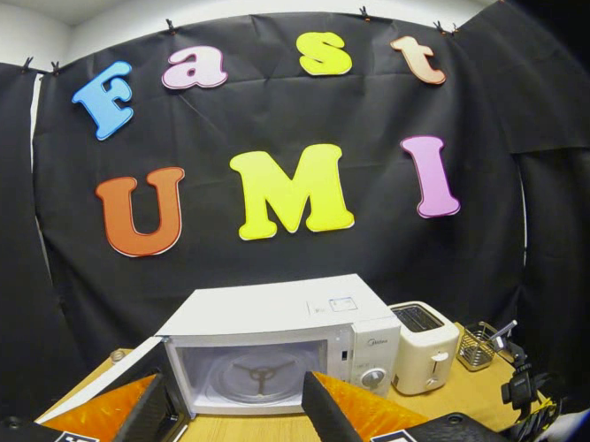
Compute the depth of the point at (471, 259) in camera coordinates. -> Maybe 84.1 cm.
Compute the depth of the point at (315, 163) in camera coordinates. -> Maybe 84.1 cm.
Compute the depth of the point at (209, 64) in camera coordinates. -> Maybe 80.6 cm.
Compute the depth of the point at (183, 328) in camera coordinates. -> Maybe 40.2 cm.
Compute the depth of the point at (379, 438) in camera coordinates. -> Maybe 6.4 cm.
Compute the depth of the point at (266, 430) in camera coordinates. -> Maybe 37.5 cm.
